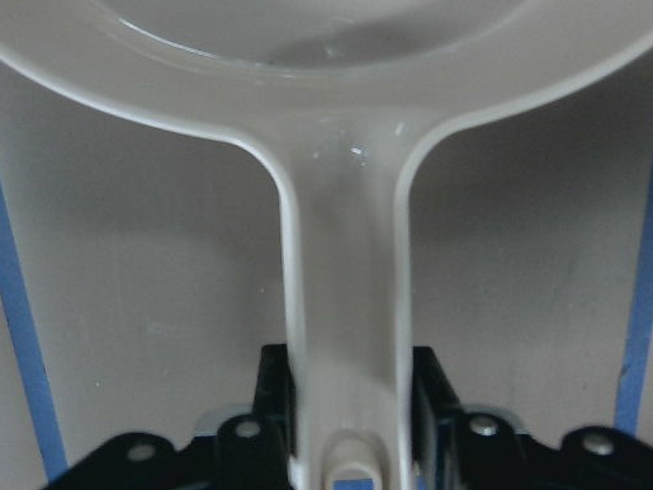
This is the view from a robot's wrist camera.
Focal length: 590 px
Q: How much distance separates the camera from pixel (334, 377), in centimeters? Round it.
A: 15 cm
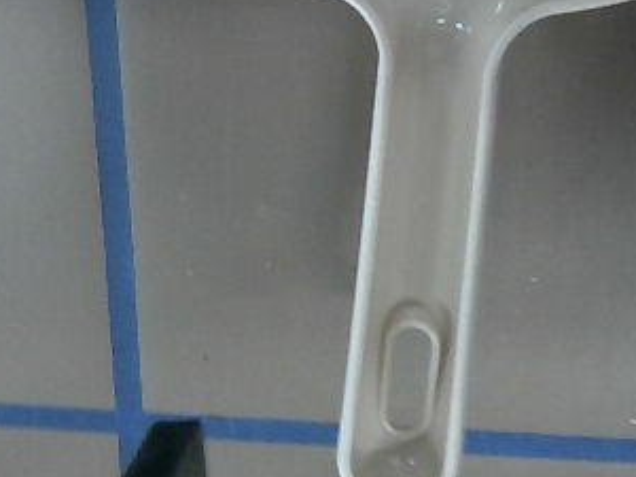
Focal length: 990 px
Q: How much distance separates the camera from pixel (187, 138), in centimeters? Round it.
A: 33 cm
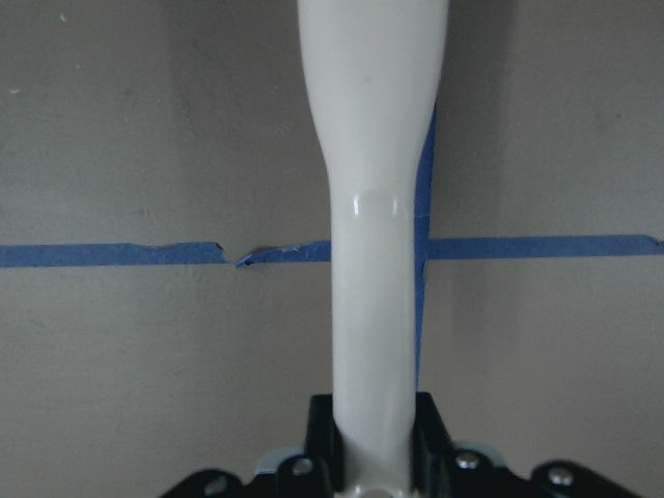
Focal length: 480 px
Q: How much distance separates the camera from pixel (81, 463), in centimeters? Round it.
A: 24 cm
